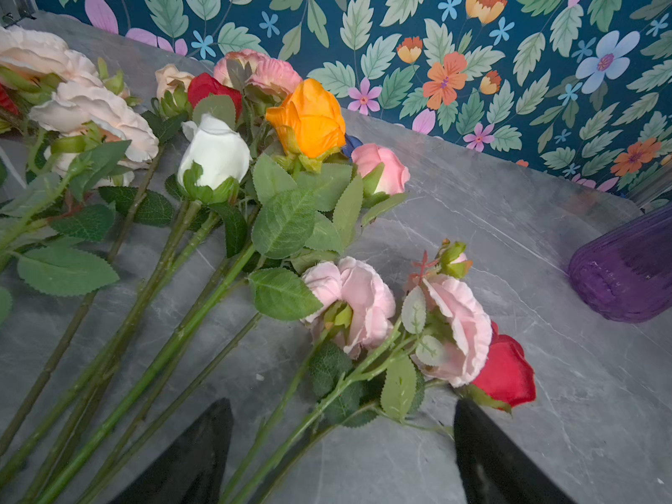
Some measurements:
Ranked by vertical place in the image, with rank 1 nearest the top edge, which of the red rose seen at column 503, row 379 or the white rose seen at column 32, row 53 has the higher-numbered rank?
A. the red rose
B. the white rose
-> A.
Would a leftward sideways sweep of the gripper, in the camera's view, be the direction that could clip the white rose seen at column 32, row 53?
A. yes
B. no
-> A.
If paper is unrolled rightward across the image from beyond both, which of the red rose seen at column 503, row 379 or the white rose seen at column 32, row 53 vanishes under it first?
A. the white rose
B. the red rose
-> A.
